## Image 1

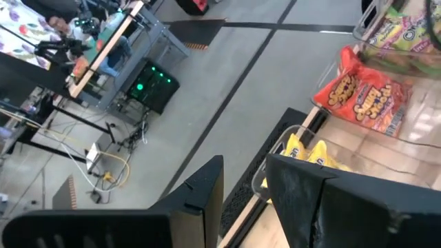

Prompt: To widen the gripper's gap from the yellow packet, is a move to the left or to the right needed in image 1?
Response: Left.

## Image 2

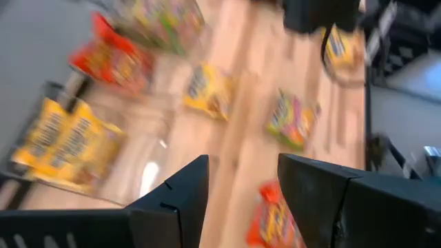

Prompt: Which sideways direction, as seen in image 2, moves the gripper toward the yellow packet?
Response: Left.

